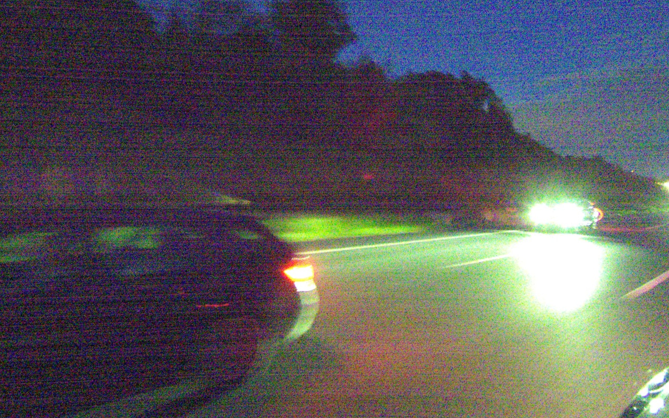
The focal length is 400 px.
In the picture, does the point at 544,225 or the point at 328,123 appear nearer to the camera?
the point at 544,225

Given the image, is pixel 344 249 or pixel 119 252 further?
pixel 344 249

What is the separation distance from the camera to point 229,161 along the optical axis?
64.9ft

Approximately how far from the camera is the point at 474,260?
32.6ft

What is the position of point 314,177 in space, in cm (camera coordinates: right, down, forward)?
(-114, -171, 2261)

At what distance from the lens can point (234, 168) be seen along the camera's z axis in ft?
64.6

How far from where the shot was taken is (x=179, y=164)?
58.6 ft

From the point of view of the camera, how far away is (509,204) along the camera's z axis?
3339cm

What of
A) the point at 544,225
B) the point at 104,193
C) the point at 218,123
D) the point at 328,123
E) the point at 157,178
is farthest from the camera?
the point at 328,123

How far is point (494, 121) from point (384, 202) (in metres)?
47.5

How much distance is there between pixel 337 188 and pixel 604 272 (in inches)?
610

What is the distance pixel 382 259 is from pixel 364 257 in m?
0.57

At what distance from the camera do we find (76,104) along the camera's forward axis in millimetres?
16831

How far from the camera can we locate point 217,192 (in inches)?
698

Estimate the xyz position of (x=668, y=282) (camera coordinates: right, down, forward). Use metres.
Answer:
(6.10, 1.28, 7.29)

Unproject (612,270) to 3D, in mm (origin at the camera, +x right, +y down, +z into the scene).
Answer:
(5967, 1271, 8585)

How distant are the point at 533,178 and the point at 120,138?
42.8 meters

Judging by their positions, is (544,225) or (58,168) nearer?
(58,168)

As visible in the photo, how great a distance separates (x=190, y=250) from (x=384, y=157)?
27229mm

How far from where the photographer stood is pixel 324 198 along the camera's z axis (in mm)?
21126

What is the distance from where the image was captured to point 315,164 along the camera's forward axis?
23.8 metres

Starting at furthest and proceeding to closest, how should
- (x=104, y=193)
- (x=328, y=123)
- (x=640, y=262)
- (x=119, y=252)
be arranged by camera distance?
(x=328, y=123)
(x=104, y=193)
(x=640, y=262)
(x=119, y=252)

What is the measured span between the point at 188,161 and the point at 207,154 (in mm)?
1617
